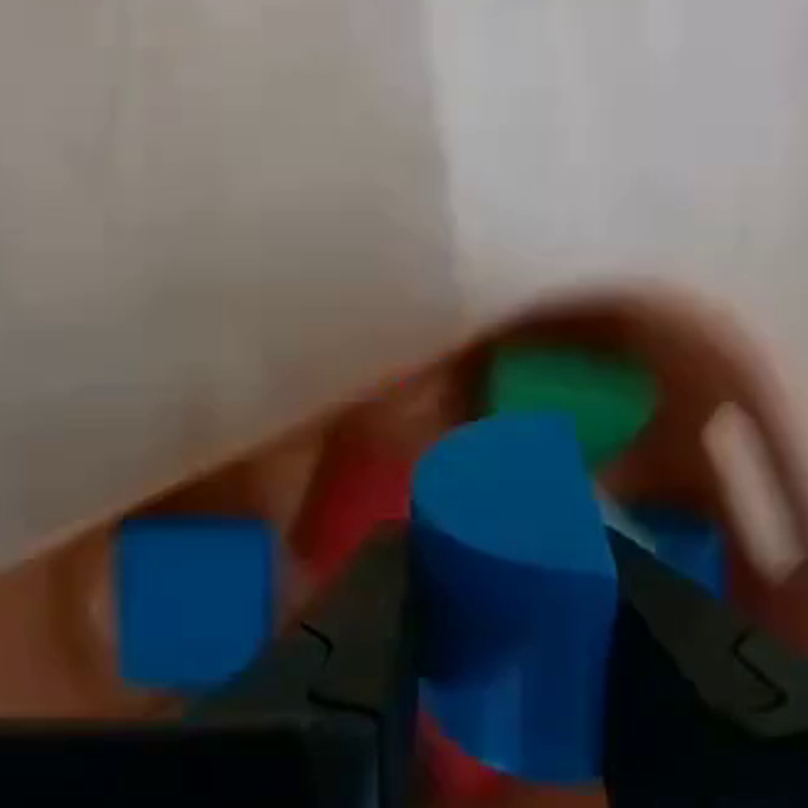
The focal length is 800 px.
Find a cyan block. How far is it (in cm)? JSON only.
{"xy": [190, 560], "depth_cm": 15.5}
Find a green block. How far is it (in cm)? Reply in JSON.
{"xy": [580, 383], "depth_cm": 16.2}
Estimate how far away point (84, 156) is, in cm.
16.7
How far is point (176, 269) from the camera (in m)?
0.173
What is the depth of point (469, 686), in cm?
8.7
